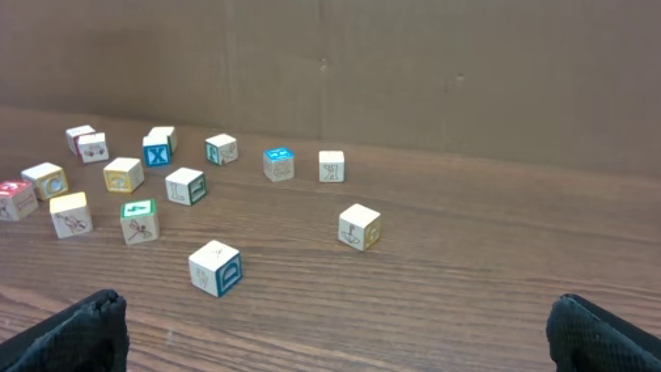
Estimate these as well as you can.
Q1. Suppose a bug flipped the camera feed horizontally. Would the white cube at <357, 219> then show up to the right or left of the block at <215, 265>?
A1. Left

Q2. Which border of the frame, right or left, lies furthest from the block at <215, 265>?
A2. Right

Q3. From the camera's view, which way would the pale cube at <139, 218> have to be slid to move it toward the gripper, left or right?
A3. Right

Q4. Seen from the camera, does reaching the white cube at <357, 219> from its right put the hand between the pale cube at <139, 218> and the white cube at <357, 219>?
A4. No

